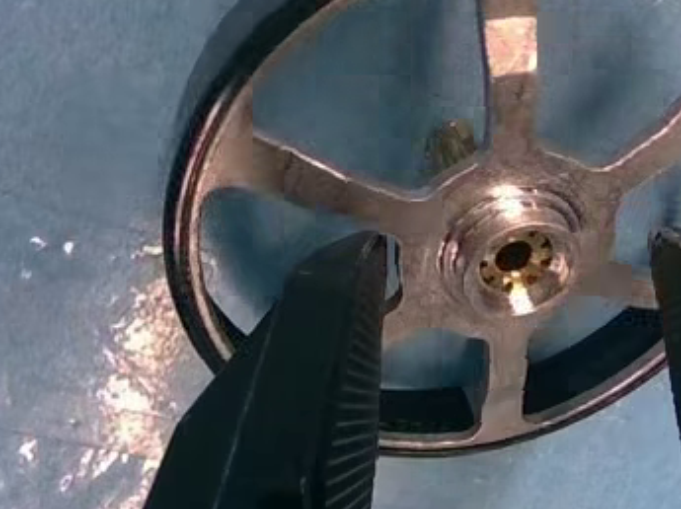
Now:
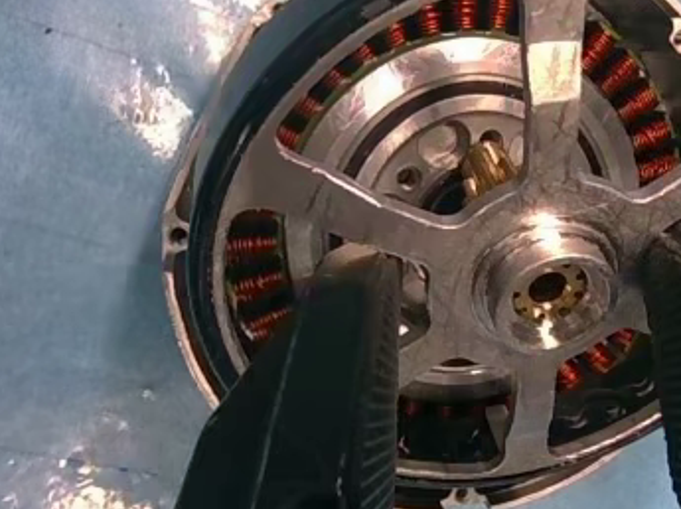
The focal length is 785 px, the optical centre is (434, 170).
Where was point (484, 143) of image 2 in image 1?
moved
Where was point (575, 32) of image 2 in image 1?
moved
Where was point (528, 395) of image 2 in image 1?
moved
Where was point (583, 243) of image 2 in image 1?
moved
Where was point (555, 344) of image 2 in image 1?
moved
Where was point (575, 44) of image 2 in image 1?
moved
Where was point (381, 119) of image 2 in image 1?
moved
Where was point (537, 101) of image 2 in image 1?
moved
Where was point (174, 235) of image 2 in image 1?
on the gripper
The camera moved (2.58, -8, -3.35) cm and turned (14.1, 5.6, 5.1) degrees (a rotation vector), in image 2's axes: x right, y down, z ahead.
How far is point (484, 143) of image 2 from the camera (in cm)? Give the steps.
Match in image 1: it moved, so can't triangulate
Depth by eye ≈ 10.0 cm
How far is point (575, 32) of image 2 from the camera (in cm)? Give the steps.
Match in image 1: it moved, so can't triangulate
Depth by eye ≈ 8.3 cm
